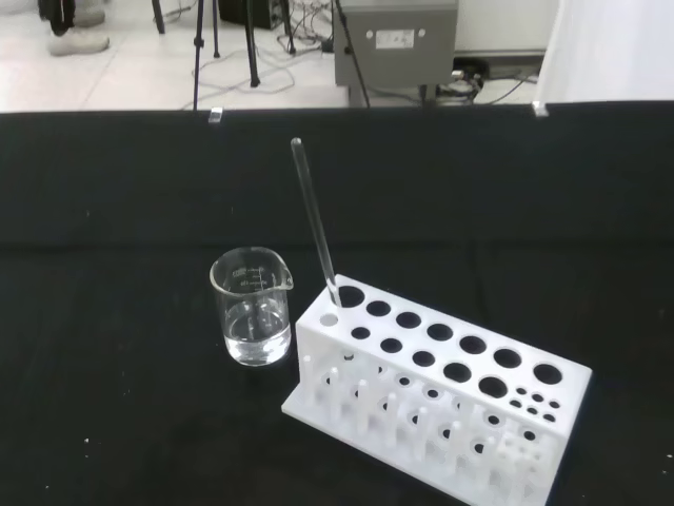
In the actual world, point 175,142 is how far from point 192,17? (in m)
2.648 m.
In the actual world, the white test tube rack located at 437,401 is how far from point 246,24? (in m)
2.343 m.
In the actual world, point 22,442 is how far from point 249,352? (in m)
0.207 m.
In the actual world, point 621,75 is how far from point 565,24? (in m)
0.378 m.
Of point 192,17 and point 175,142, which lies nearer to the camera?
Point 175,142.
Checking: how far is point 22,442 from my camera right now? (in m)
0.563 m.
